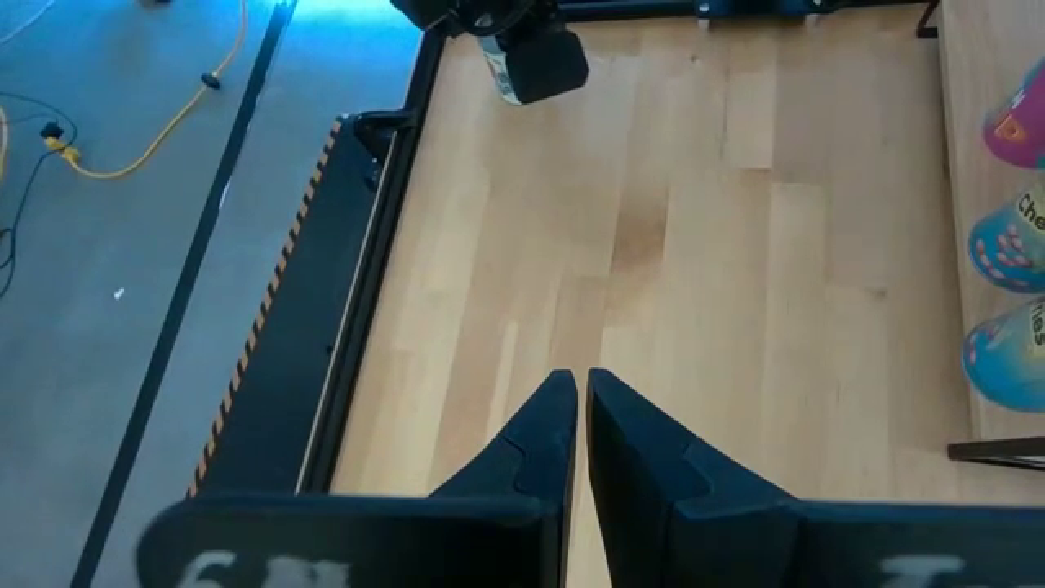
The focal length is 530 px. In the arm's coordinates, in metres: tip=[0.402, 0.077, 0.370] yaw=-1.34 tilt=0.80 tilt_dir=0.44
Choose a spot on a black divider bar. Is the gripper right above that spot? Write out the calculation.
Black divider bar: at (996, 453)
Where the gripper would land: (637, 501)
Error right in the image ≈ 0.238 m
Error up in the image ≈ 0.020 m
Image right, in the arm's axes = (cos(yaw), sin(yaw)) = (cos(-1.34), sin(-1.34)) = (0.229, -0.973)
Image up, in the arm's axes = (-sin(yaw), cos(yaw)) = (0.973, 0.229)
Move = error right × image right + error up × image up = 0.238 × (0.229, -0.973) + 0.020 × (0.973, 0.229) = (0.074, -0.227) m
Goal = tip + move = (0.402, 0.077) + (0.074, -0.227) = (0.476, -0.150) m
Length of the move = √(0.074² + (-0.227)²) = 0.239 m
Lined up (within 0.02 m)? 0.239 ≥ 0.02, so no
